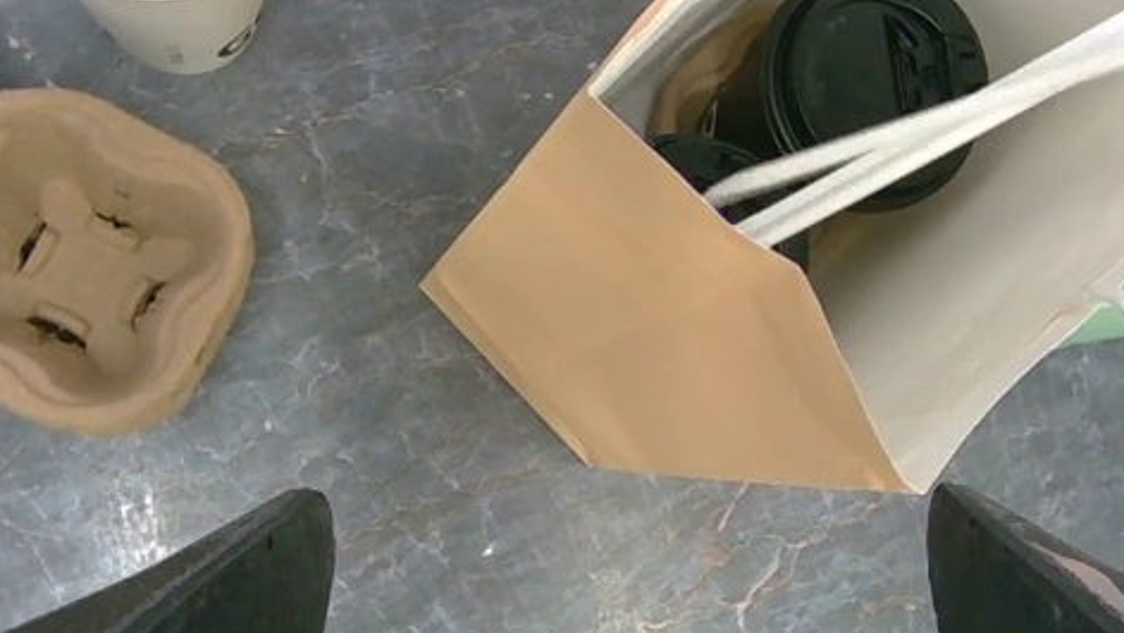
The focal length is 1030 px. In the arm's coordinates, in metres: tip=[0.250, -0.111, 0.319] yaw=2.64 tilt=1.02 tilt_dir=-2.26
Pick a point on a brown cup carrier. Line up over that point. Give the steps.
Brown cup carrier: pixel (36, 228)
Spot straight below the gripper: (417, 502)
Error right in the image ≈ -0.144 m
Error up in the image ≈ 0.100 m
Image right, in the arm's axes = (cos(yaw), sin(yaw)) = (cos(2.64), sin(2.64)) = (-0.877, 0.481)
Image up, in the arm's axes = (-sin(yaw), cos(yaw)) = (-0.481, -0.877)
Move = error right × image right + error up × image up = -0.144 × (-0.877, 0.481) + 0.100 × (-0.481, -0.877) = (0.078, -0.157) m
Target = tip + move = (0.250, -0.111) + (0.078, -0.157) = (0.328, -0.268) m
Distance to move = √(0.078² + (-0.157)²) = 0.175 m
Lined up before the move (within 0.02 m)? 0.175 ≥ 0.02, so no
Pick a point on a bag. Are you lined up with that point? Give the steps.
Bag: pixel (702, 364)
Spot straight below the gripper: (417, 502)
Error right in the image ≈ 0.051 m
Error up in the image ≈ 0.035 m
Image right, in the arm's axes = (cos(yaw), sin(yaw)) = (cos(2.64), sin(2.64)) = (-0.877, 0.481)
Image up, in the arm's axes = (-sin(yaw), cos(yaw)) = (-0.481, -0.877)
Move = error right × image right + error up × image up = 0.051 × (-0.877, 0.481) + 0.035 × (-0.481, -0.877) = (-0.062, -0.006) m
Target = tip + move = (0.250, -0.111) + (-0.062, -0.006) = (0.188, -0.117) m
Distance to move = √((-0.062)² + (-0.006)²) = 0.062 m
Lined up (within 0.02 m)? 0.062 ≥ 0.02, so no
